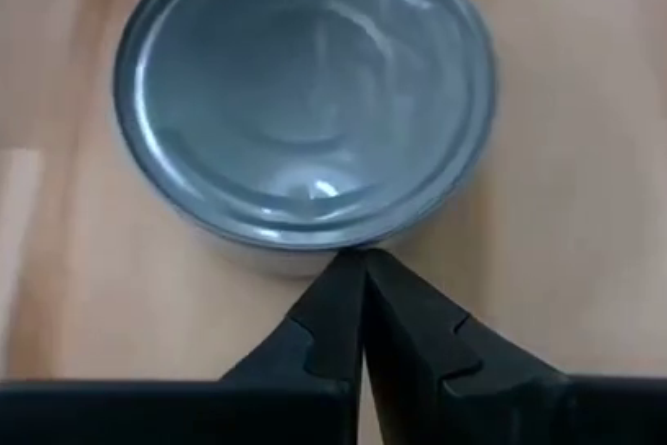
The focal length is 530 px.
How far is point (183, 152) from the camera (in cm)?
11.9
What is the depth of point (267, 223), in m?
0.113
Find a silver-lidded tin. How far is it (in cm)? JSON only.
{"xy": [304, 71], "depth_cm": 12.8}
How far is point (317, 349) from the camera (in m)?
0.064
